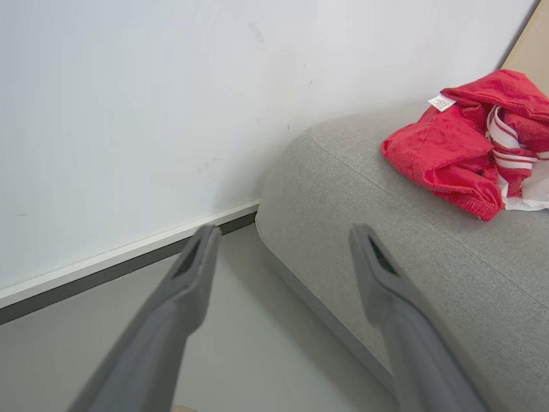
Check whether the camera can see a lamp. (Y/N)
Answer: N
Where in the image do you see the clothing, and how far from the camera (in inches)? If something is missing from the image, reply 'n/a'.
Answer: (467, 148), 15.4 inches
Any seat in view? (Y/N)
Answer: Y
